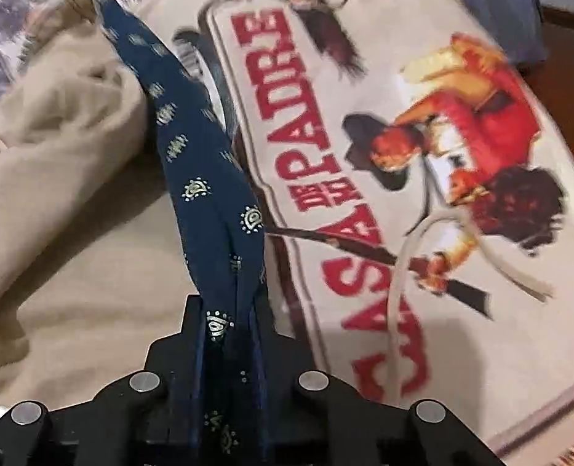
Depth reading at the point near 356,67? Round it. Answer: Approximately 23cm.
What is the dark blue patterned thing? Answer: It is a long strip of navy fabric with small pale motifs.
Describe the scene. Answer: A dark gripper at the bottom of the view holds a strip of navy fabric with a small pale pattern. Beneath and around it is cream-coloured fabric, part of it printed with large red lettering and red, orange and dark images. A pale cord lies across the printed part on the right.
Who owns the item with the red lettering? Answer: I can't tell who owns it from the photo.
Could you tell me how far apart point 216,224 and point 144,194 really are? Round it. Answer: Approximately 5cm.
